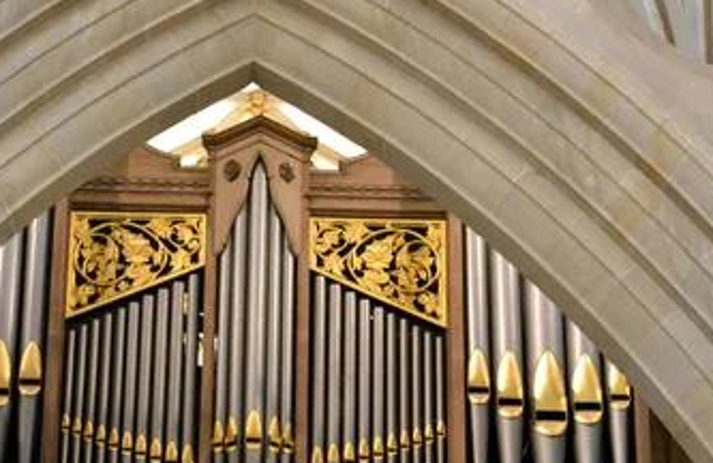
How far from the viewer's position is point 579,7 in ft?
36.1

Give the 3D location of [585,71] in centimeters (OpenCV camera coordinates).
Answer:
(75, -53, 1077)

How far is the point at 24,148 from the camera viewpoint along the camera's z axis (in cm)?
1087

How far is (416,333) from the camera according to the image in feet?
46.6

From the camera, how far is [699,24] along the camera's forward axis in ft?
52.5

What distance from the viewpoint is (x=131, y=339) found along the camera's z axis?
14138 mm

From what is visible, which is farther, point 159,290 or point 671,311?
point 159,290

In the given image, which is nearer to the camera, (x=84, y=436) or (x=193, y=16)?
(x=193, y=16)

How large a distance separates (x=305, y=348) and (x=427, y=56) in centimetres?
339

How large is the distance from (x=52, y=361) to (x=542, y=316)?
2.13 meters

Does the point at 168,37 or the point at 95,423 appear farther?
the point at 95,423

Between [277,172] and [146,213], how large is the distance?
0.61 m

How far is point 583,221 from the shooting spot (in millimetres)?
10700

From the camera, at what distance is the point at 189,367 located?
14113 millimetres

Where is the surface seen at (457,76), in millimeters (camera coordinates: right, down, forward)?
(336, -519, 10918)

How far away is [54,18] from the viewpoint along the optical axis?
432 inches

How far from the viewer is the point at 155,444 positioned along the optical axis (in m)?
13.9

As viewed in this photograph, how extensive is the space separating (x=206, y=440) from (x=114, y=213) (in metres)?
1.17

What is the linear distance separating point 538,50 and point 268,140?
12.5 ft

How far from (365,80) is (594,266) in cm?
104

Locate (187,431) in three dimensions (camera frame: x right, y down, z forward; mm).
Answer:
(-722, 855, 13908)
